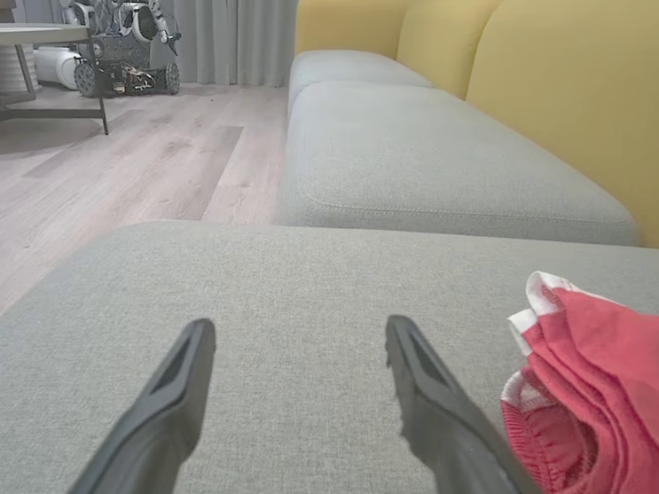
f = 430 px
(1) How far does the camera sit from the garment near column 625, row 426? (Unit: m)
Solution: 0.172 m
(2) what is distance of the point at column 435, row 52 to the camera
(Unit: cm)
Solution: 197.0 cm
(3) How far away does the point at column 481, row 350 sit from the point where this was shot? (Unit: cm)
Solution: 30.4 cm
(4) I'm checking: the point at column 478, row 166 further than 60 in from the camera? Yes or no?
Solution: no
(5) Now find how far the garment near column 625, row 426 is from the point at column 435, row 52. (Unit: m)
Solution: 2.037 m
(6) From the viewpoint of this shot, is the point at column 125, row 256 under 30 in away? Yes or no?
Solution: yes
